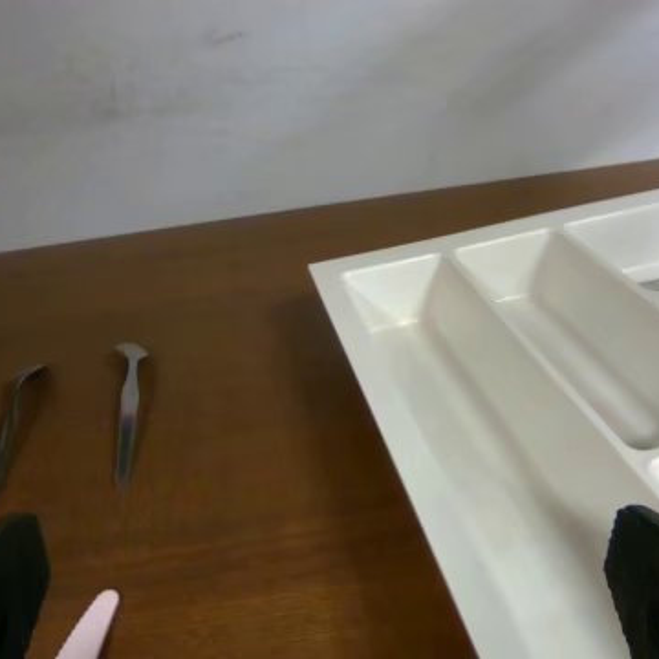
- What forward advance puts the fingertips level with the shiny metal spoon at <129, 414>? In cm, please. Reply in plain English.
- The shiny metal spoon at <129, 414> lies ahead of the gripper tips, along the gripper axis, by 24.2cm.
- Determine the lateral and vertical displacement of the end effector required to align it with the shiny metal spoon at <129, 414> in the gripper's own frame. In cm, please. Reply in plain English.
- To line the gripper up with the shiny metal spoon at <129, 414> in its own frame, it should move 12.8cm to the left and 14.0cm down.
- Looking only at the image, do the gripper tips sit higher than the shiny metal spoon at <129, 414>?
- No.
